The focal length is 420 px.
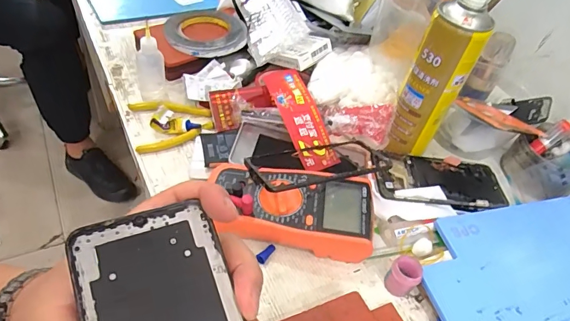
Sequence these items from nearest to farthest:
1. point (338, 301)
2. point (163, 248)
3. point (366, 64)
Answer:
1. point (163, 248)
2. point (338, 301)
3. point (366, 64)

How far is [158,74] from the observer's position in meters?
0.584

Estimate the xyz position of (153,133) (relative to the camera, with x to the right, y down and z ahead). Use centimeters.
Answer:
(-17.0, -3.5, 54.8)

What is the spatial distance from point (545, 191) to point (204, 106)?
461 millimetres

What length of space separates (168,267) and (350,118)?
14.75 inches

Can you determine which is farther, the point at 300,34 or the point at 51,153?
the point at 51,153

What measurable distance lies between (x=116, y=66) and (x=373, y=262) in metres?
0.465

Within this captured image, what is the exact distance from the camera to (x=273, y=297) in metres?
0.412

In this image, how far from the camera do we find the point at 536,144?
578mm

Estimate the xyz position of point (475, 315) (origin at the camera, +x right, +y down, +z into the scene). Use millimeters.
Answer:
(183, 149, 403)

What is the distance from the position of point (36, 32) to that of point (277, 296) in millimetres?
1079

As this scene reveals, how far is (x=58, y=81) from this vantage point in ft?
4.157

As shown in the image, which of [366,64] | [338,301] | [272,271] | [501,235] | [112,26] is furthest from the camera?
[112,26]

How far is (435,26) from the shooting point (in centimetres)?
46.1

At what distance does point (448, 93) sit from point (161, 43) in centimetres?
41.7

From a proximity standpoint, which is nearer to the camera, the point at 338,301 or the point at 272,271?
the point at 338,301

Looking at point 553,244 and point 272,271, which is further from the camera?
point 553,244

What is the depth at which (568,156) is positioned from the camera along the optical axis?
53.4 cm

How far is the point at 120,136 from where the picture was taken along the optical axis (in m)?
1.598

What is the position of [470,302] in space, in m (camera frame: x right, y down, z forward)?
(0.181, 0.139, 0.412)

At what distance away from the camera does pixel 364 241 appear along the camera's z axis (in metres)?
0.424

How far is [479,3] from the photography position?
0.434 metres

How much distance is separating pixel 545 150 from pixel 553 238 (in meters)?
0.149
